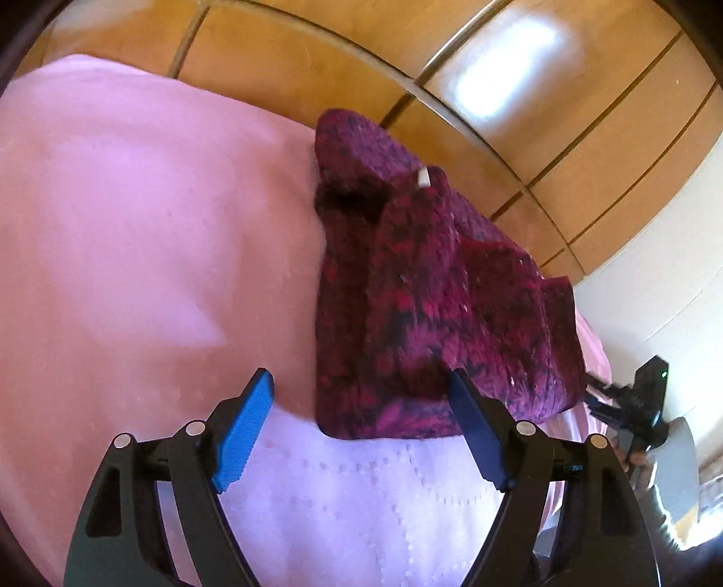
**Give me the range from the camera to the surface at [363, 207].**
22.0 cm from the camera.

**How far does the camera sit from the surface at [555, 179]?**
56.1 cm from the camera.

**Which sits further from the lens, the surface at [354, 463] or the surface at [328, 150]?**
the surface at [328, 150]

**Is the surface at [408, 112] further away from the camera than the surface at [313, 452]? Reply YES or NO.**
YES

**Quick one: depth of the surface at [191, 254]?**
Close to 15.1 cm.

